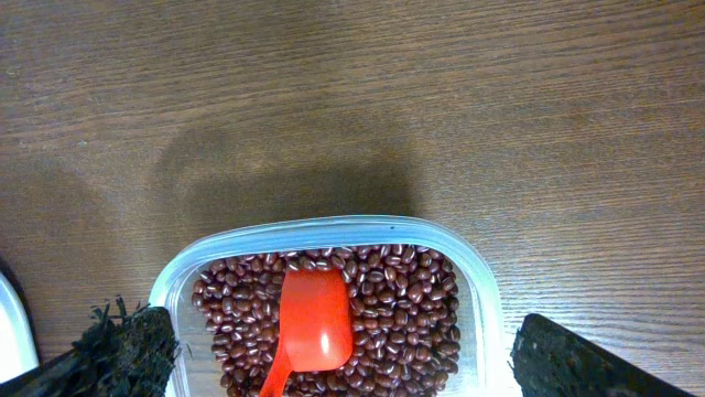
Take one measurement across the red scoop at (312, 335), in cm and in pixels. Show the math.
Actual span ≈ 3.7 cm
Opposite edges: (278, 328), (352, 344)
Span in pixels = sqrt((352 - 278)^2 + (344 - 328)^2) = 76 px
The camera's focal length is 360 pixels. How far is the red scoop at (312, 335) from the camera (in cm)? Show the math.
Distance = focal length * actual span / span in pixels = 360 * 3.7 / 76 = 17.5 cm
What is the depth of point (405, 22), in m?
0.213
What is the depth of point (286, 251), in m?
0.176
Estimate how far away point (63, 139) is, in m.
0.242
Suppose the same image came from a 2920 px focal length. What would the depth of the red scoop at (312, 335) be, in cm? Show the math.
Distance = focal length * actual span / span in pixels = 2920 * 3.7 / 76 = 142.2 cm
